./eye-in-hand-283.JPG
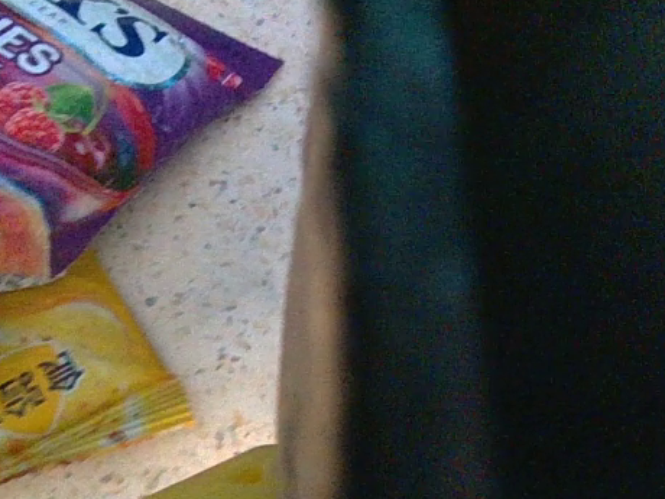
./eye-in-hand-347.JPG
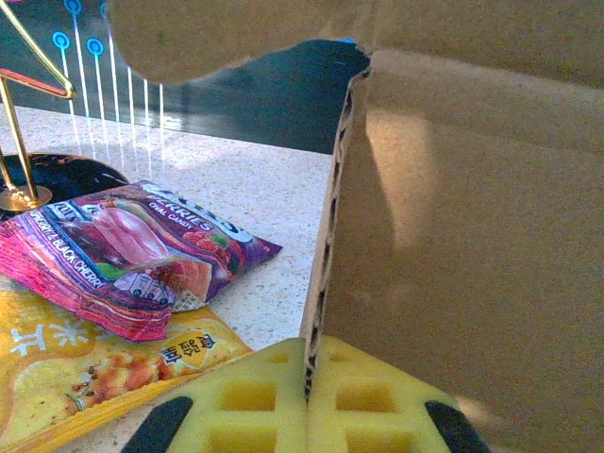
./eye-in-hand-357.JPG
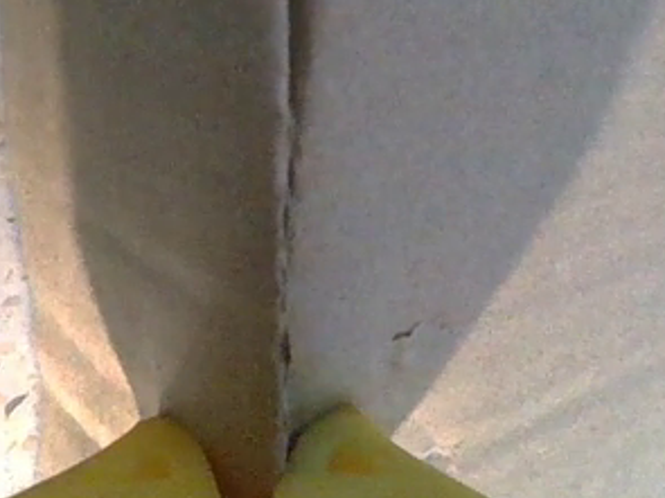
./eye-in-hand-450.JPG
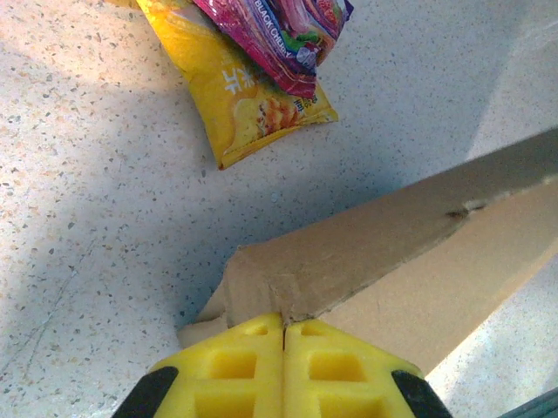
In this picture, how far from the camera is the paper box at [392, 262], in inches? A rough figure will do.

roughly 4 inches

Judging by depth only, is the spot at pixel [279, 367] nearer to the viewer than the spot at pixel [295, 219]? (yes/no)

yes

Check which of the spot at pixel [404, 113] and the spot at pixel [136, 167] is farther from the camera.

the spot at pixel [404, 113]

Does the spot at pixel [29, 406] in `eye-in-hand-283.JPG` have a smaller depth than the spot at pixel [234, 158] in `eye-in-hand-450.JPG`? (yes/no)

yes

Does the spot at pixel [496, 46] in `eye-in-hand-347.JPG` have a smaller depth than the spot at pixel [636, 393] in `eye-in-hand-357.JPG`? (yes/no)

yes

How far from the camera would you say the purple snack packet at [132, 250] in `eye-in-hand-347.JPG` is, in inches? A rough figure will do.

roughly 8 inches

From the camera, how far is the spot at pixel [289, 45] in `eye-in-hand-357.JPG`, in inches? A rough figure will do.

roughly 3 inches

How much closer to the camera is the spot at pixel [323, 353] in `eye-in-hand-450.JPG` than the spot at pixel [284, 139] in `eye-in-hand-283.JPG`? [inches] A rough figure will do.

5 inches

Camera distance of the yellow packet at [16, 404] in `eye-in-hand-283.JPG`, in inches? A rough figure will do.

roughly 5 inches

